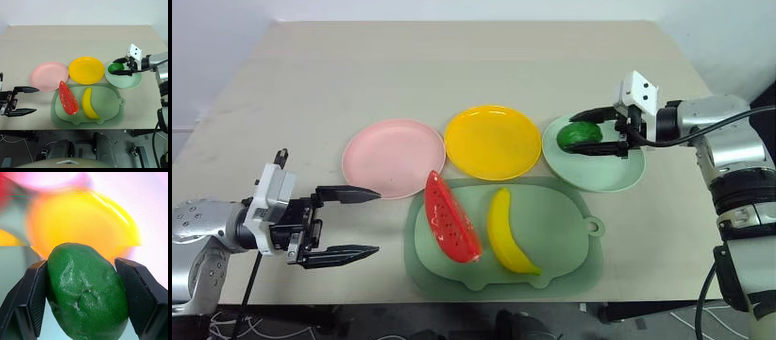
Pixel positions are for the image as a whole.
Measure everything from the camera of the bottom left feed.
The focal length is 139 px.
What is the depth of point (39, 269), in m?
0.08
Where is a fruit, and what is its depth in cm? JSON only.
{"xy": [86, 291], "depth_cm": 7.0}
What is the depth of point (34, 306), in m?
0.06
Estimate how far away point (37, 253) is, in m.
0.20
